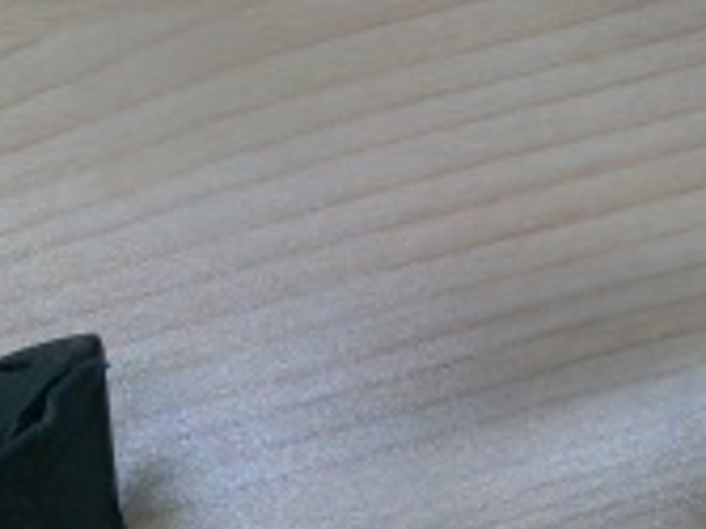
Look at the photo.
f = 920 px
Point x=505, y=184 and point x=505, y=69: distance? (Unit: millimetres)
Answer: approx. 21 millimetres
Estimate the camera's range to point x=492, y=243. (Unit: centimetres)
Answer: approx. 12.3 centimetres
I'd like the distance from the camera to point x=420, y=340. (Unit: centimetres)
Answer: approx. 11.5 centimetres
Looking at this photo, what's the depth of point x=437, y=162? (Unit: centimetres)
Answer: approx. 13.1 centimetres
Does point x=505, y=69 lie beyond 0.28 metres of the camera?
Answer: nope
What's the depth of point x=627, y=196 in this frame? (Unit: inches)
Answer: approx. 5.0 inches
